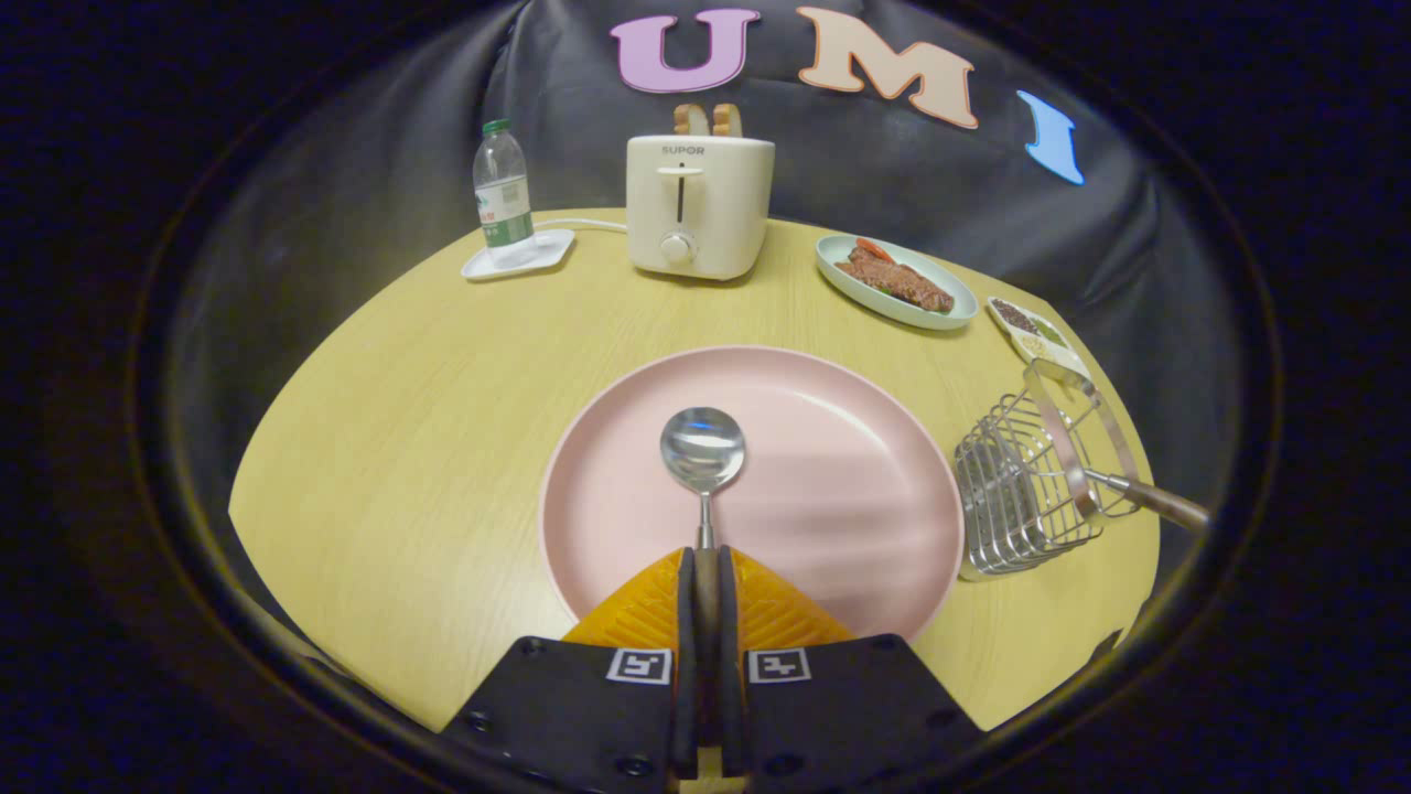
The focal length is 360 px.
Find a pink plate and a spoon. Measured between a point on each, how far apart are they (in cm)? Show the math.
Pink plate: at (838, 496), depth ≈ 18.2 cm
Spoon: at (702, 450), depth ≈ 18.6 cm
Difference in the image plane ≈ 7.9 cm
Depth difference = 18.6 - 18.2 = 0.4 cm
Distance = √(difference in the image plane² + depth difference²) = √(7.9² + 0.4²) = 7.9 cm
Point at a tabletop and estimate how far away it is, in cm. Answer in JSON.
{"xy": [418, 386], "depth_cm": 22.4}
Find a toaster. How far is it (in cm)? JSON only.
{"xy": [698, 206], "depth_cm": 26.4}
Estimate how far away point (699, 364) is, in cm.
21.7
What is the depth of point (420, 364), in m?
0.242
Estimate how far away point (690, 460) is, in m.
0.182
